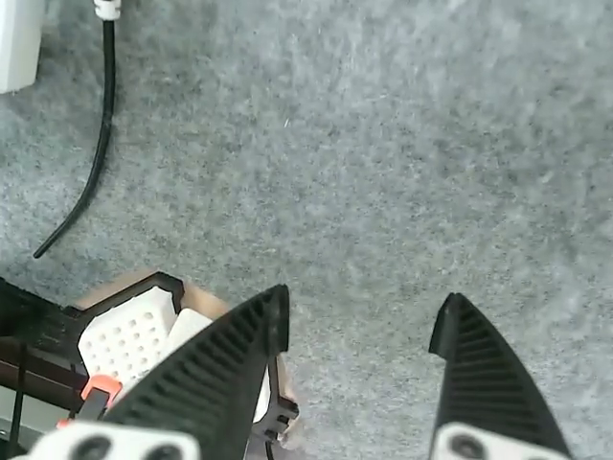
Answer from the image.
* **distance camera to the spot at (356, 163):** 185 millimetres
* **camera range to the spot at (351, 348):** 237 millimetres
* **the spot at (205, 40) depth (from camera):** 166 millimetres
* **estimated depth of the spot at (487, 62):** 163 millimetres
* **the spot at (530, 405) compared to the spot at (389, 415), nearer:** the spot at (530, 405)
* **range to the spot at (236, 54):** 167 millimetres
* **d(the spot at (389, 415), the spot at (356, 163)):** 162 millimetres
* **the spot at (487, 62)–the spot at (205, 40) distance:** 107 millimetres
